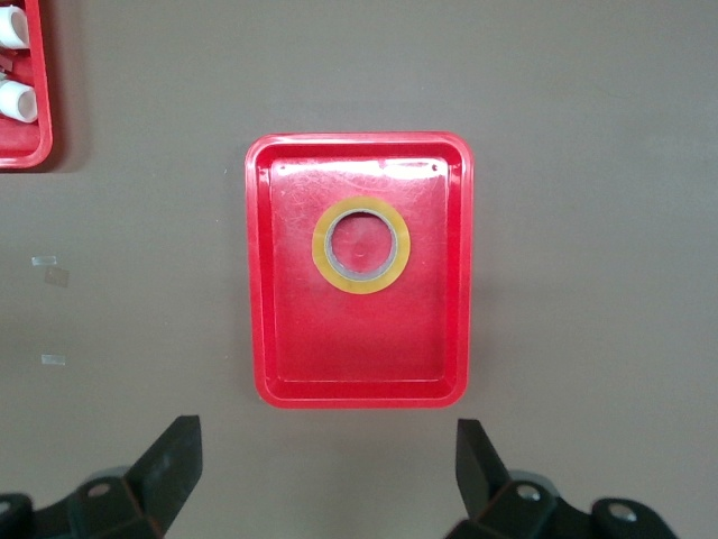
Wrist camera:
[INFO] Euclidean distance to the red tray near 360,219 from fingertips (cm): 39.3
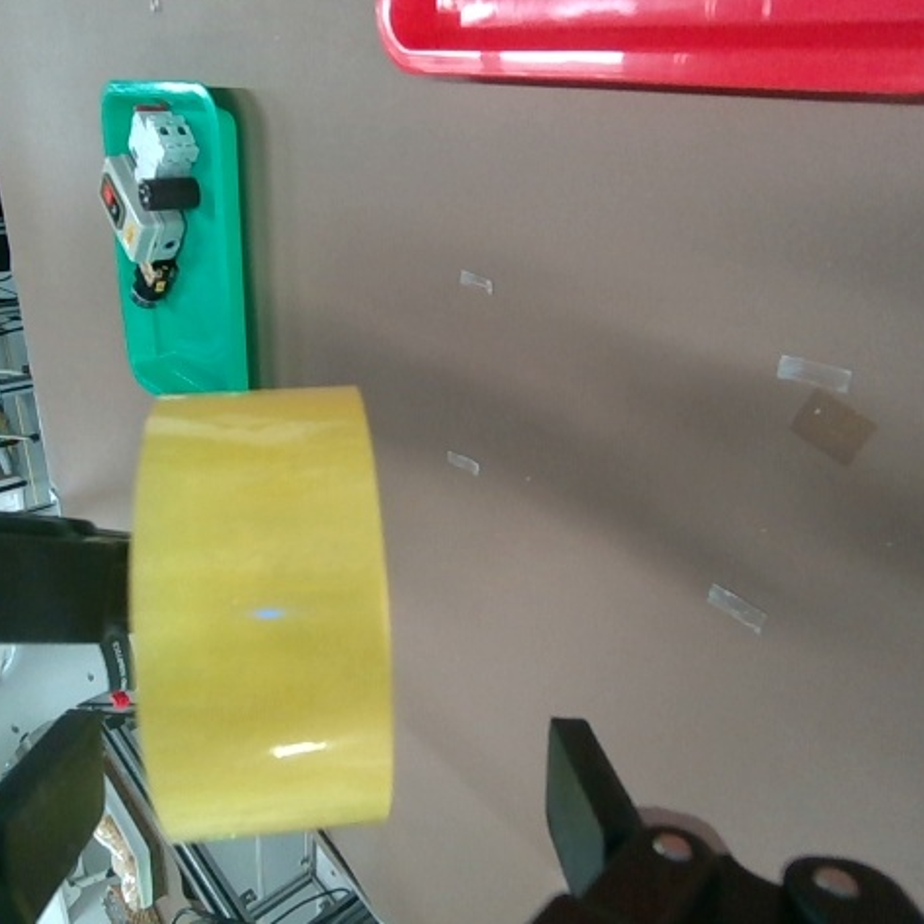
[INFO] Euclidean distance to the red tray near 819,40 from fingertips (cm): 31.2
